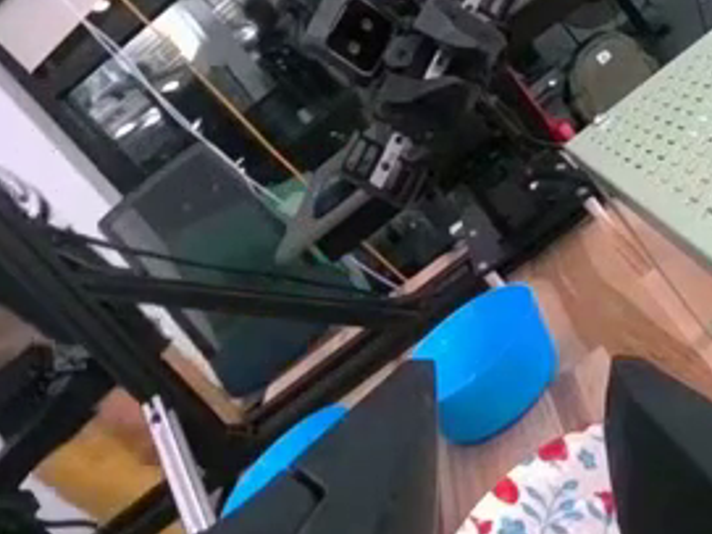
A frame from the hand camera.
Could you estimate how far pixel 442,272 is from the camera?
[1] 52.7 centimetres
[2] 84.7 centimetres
[2]
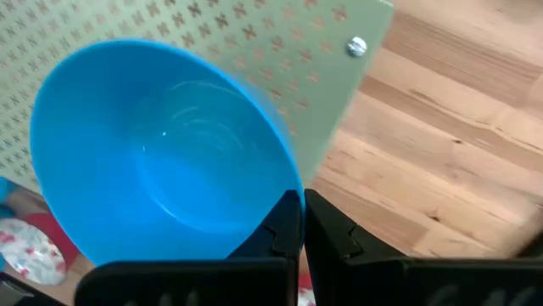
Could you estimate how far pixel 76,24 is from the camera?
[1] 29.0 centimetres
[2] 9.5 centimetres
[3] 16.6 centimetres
[3]
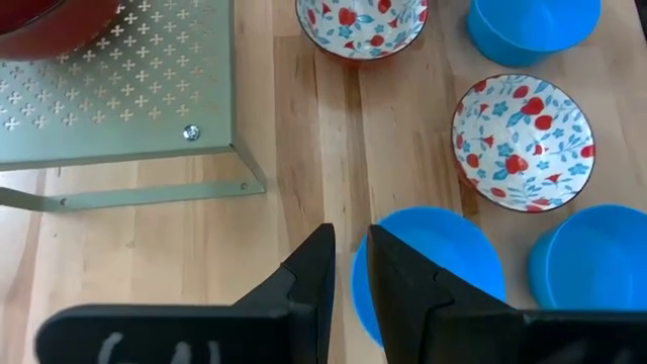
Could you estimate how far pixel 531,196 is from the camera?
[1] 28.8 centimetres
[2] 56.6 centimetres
[1]
